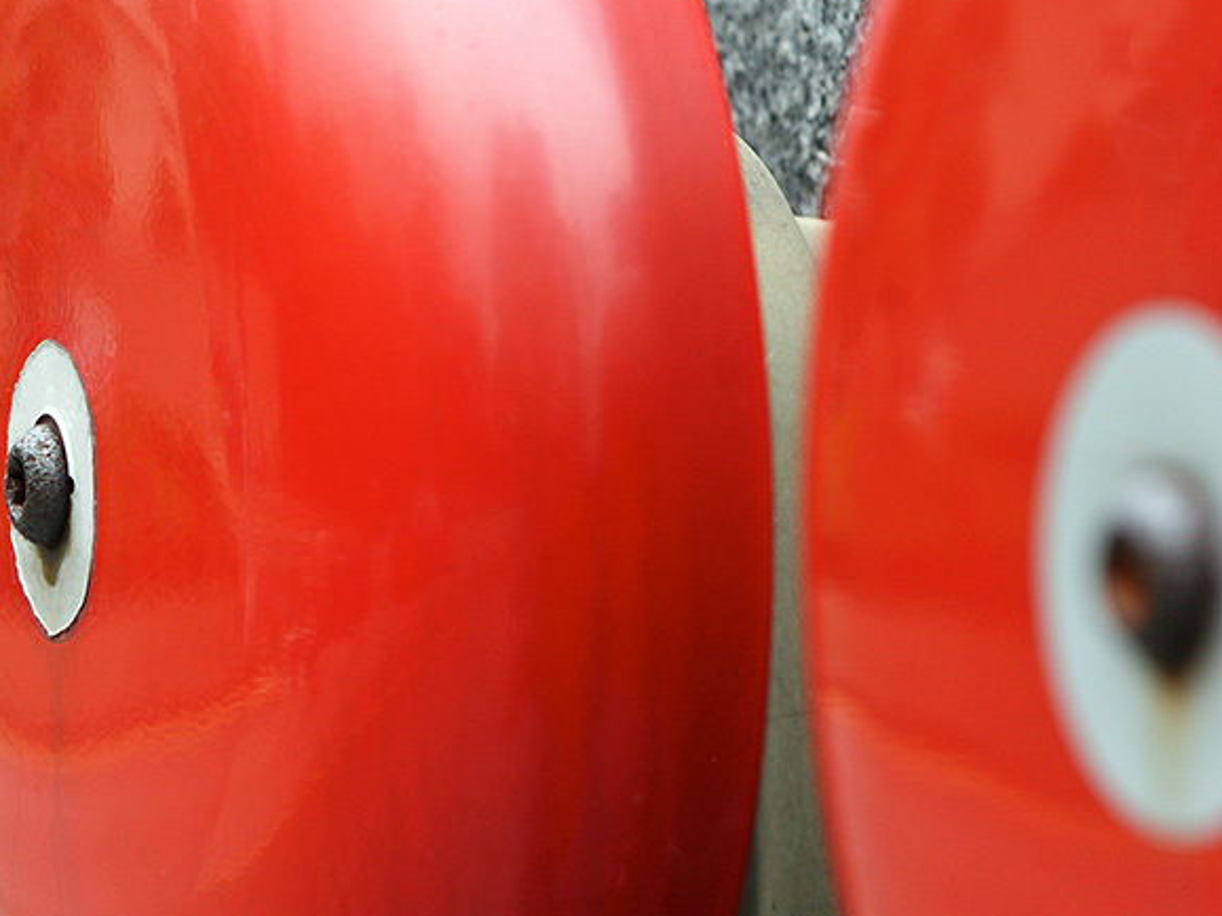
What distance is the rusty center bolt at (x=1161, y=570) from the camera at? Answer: Approximately 32.6 centimeters.
